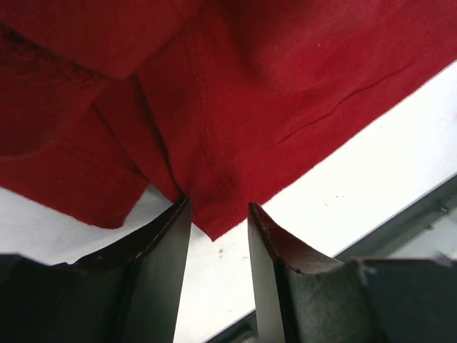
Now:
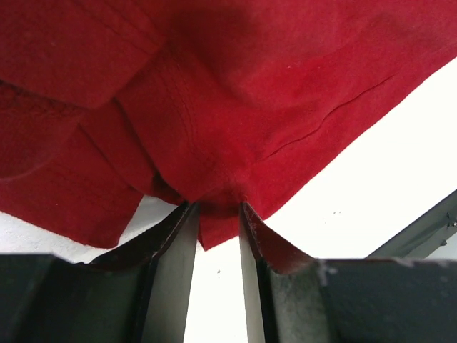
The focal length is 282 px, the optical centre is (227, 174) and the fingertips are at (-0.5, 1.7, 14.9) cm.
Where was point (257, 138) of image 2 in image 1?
[271, 122]
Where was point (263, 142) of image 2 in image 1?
[276, 126]
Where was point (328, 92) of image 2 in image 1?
[349, 75]
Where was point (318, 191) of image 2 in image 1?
[323, 175]
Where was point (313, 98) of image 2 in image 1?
[332, 80]
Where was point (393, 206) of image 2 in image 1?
[390, 192]
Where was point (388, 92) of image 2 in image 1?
[405, 80]
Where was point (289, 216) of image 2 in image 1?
[288, 201]
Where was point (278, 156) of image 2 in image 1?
[289, 141]
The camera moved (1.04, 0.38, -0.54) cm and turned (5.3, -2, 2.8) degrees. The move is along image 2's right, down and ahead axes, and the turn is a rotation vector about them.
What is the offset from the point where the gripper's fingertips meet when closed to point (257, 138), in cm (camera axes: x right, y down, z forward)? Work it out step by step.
Same point in image 1: (271, 122)
Lens distortion: small
Without the rotation = (271, 122) rotated by (-5.3, 2, -2.8) degrees = (279, 146)
Parallax in x = 279 − 257 = 22 px
Pixels from centre = 279 − 227 = 52 px
Depth = (focal length × move right − pixels from centre × move ahead) ÷ parallax = (282 × 1.04 − 52 × (-0.54)) ÷ 22 = (293.28 − (-28.08)) ÷ 22 = 321.36 ÷ 22 = 14.6 cm
Right of the camera = (x − centre x) × depth ÷ focal length = (257 − 227) × 14.6 ÷ 282 = 1.6 cm
Down from the camera = (y − centre y) × depth ÷ focal length = (138 − 174) × 14.6 ÷ 282 = -1.9 cm
From the fingertips = (right, down, depth) − fingertips = (1.6, -1.9, 14.6) − (-0.5, 1.7, 14.9) = (2.1, -3.6, -0.3) cm
Would closing now pinch that exact spot? no
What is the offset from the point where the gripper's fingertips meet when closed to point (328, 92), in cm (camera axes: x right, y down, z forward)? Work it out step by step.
Same point in image 1: (349, 75)
Lens distortion: small
Without the rotation = (349, 75) rotated by (-5.3, 2, -2.8) degrees = (353, 96)
Parallax in x = 353 − 328 = 25 px
Pixels from centre = 353 − 227 = 126 px
Depth = (focal length × move right − pixels from centre × move ahead) ÷ parallax = (282 × 1.04 − 126 × (-0.54)) ÷ 25 = (293.28 − (-68.04)) ÷ 25 = 361.32 ÷ 25 = 14.5 cm
Right of the camera = (x − centre x) × depth ÷ focal length = (328 − 227) × 14.5 ÷ 282 = 5.2 cm
Down from the camera = (y − centre y) × depth ÷ focal length = (92 − 174) × 14.5 ÷ 282 = -4.2 cm
From the fingertips = (right, down, depth) − fingertips = (5.2, -4.2, 14.5) − (-0.5, 1.7, 14.9) = (5.7, -5.9, -0.4) cm
Would closing now pinch that exact spot? no
